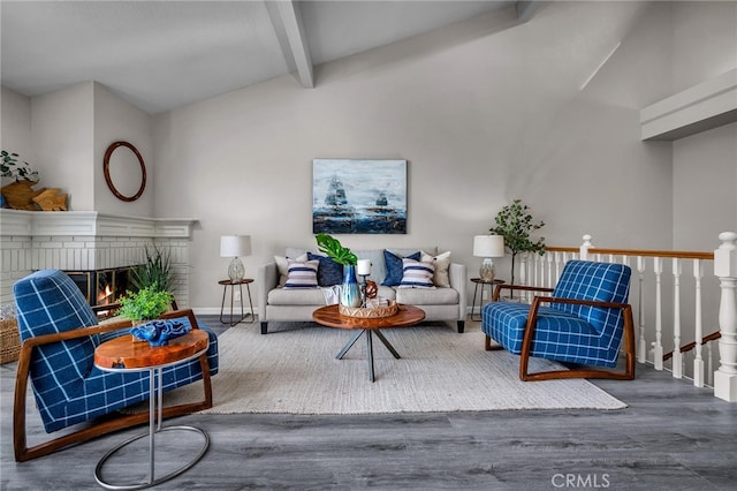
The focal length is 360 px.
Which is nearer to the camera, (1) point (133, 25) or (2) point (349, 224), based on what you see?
(1) point (133, 25)

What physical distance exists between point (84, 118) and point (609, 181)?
6332 millimetres

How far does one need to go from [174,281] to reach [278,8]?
11.4ft

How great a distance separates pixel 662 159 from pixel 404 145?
3554 mm

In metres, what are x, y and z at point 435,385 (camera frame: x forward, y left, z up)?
(2.47, -0.46, -0.95)

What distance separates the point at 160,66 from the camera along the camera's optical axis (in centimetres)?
385

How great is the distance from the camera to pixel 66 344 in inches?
69.5

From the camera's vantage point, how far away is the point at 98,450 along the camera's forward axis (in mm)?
1737

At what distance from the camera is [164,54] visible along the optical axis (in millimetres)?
3682

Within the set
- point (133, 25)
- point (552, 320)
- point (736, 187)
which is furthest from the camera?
point (736, 187)

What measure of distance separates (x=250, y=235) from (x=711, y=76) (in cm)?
618

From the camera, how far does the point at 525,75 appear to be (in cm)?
488

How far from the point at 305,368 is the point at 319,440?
102 cm

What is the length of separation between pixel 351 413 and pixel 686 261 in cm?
522

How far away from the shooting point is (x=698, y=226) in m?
4.75

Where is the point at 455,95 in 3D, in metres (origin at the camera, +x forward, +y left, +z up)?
(4.88, -1.16, 2.01)

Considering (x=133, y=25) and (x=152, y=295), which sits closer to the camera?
(x=152, y=295)

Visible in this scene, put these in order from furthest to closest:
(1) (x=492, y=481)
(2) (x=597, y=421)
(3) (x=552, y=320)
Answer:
(3) (x=552, y=320)
(2) (x=597, y=421)
(1) (x=492, y=481)

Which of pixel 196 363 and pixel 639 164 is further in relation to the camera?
pixel 639 164

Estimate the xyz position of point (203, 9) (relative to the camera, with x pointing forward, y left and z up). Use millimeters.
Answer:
(3230, 1463, 2085)

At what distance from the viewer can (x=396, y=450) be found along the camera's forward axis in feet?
5.67

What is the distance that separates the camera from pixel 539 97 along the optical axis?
490 centimetres

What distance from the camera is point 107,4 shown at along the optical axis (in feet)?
9.48
